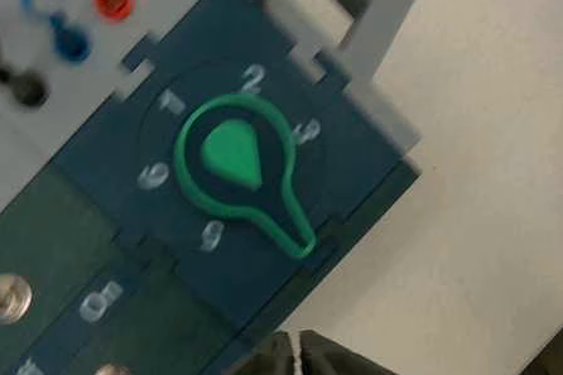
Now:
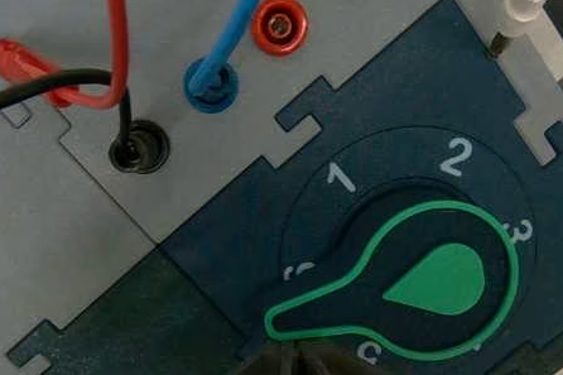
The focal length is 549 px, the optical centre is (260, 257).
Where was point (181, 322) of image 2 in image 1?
[71, 218]
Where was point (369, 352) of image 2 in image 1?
[213, 229]
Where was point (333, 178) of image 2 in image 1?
[168, 102]
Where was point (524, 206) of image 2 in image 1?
[310, 112]
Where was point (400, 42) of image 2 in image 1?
[200, 5]
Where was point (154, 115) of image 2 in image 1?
[35, 67]
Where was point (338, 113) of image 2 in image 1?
[164, 56]
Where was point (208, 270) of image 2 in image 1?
[87, 177]
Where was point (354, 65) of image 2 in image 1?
[170, 23]
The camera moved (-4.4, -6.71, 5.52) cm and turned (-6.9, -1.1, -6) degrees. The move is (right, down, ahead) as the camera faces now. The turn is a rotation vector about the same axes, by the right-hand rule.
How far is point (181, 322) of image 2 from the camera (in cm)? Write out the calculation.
Match in image 1: (71, 218)
Lens distortion: small
Without the rotation = (71, 218) rotated by (6.9, 1.1, 6) degrees = (88, 132)
Disparity in y = 132 - 322 = -190 px
Pixels from centre = 132 - 257 = -125 px
Depth = (focal length × move down - pixels from centre × move ahead) / disparity = (549 × (-6.71) - (-125) × 5.52) / (-190) = (-3683.79 - (-690)) / (-190) = -2993.79 / (-190) = 15.8 cm
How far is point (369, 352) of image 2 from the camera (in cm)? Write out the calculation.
Match in image 1: (213, 229)
Lens distortion: small
Without the rotation = (213, 229) rotated by (6.9, 1.1, 6) degrees = (230, 158)
Disparity in y = 158 - 352 = -194 px
Pixels from centre = 158 - 257 = -99 px
Depth = (focal length × move down - pixels from centre × move ahead) / disparity = (549 × (-6.71) - (-99) × 5.52) / (-194) = (-3683.79 - (-546.48)) / (-194) = -3137.31 / (-194) = 16.2 cm
